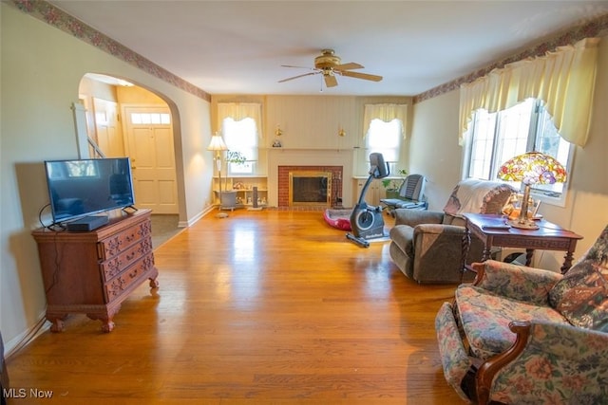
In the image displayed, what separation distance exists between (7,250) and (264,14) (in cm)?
251

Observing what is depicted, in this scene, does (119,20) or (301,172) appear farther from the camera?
(301,172)

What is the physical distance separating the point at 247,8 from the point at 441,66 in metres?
2.76

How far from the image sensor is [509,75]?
122 inches

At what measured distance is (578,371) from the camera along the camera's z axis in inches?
48.7

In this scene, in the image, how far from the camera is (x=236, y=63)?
3.65m

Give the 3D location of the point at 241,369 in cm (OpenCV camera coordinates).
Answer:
(-39, 105, 178)

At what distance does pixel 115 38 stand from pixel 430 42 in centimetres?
319

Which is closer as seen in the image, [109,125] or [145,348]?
[145,348]

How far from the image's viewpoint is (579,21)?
2.34m

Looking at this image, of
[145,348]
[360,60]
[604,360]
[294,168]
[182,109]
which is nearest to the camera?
[604,360]

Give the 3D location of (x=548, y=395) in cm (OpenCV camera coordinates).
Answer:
(111, 88, 129)

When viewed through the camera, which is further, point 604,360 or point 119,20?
point 119,20

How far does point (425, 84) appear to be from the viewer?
4891 millimetres

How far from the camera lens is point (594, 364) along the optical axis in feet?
3.97

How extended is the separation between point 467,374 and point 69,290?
271cm

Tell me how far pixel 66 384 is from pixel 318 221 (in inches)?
161

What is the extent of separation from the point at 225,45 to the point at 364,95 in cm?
370

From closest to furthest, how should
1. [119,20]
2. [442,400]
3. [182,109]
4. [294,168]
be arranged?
[442,400], [119,20], [182,109], [294,168]

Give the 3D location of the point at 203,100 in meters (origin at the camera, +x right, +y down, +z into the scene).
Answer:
(-2.00, -2.04, 5.66)

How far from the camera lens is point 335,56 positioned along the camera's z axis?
10.5 feet

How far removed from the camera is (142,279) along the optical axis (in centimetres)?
256

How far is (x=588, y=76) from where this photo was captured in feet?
7.60
